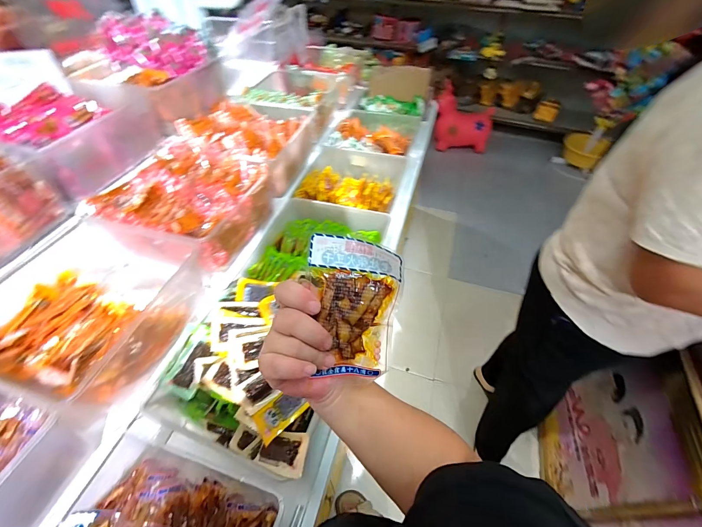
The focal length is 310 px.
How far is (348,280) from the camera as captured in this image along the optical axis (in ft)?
0.815

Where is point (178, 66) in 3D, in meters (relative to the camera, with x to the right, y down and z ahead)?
(-0.476, -0.545, 0.861)

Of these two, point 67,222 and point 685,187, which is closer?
point 685,187

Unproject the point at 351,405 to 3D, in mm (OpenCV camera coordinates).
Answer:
(1, 130, 286)

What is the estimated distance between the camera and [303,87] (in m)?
1.253

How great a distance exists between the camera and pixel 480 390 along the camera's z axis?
1.324m

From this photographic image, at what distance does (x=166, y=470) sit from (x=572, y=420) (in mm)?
1202

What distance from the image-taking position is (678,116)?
0.449 metres

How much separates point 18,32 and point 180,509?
258.8cm

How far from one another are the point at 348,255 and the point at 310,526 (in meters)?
0.514

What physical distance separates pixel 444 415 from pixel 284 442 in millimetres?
1020

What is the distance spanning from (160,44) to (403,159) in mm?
742

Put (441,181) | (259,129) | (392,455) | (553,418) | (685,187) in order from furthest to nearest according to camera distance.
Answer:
(441,181) > (553,418) > (259,129) > (685,187) > (392,455)

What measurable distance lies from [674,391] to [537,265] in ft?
1.313

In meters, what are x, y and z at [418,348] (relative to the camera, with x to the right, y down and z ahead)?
(0.325, 0.406, 1.491)

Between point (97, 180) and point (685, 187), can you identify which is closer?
point (685, 187)

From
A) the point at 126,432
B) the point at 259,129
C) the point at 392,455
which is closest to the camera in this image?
the point at 392,455

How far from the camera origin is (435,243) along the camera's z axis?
75.71 inches

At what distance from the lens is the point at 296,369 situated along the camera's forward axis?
0.769ft

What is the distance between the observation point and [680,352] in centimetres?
69.3

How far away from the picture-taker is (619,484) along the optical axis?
810 mm

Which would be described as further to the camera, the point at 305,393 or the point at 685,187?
the point at 685,187

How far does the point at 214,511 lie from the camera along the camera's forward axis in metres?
0.474
